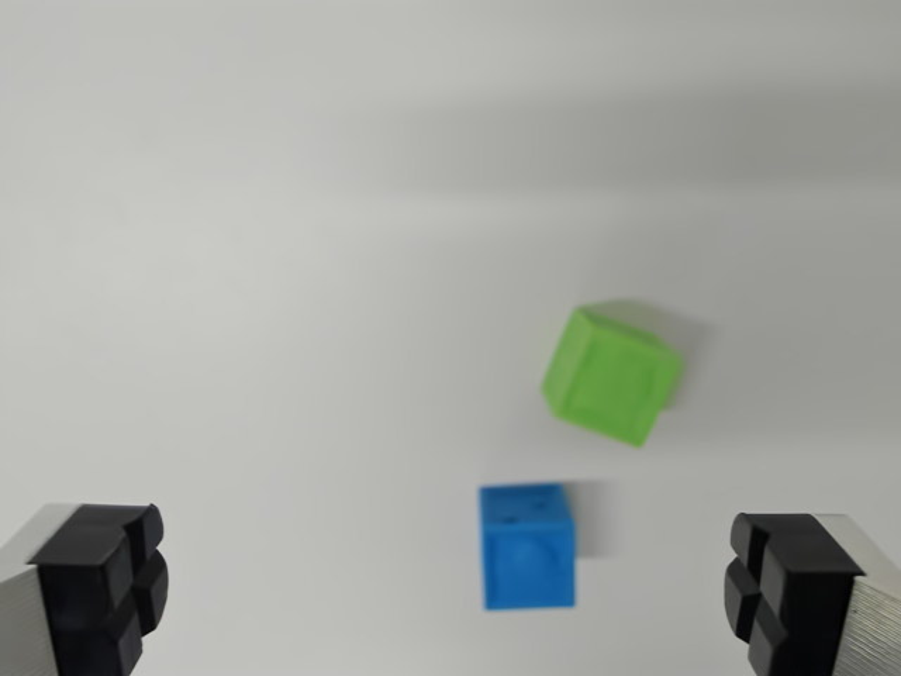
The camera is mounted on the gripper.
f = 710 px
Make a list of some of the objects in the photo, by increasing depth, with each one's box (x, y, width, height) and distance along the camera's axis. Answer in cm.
green cube: [542, 307, 139, 139]; 39.4 cm
blue cube: [480, 484, 96, 126]; 41.4 cm

